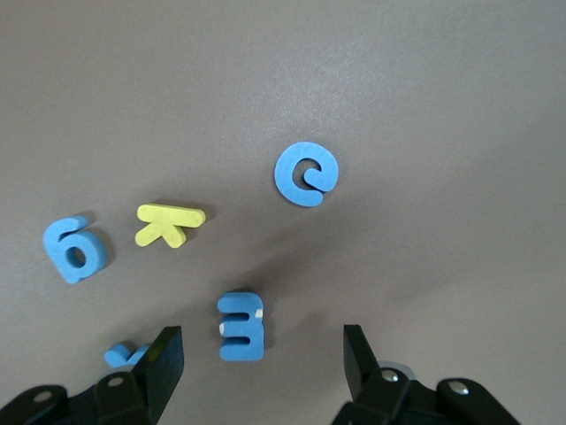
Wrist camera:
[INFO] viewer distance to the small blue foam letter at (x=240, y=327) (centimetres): 18.4
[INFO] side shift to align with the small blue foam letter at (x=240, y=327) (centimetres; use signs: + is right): -1.3
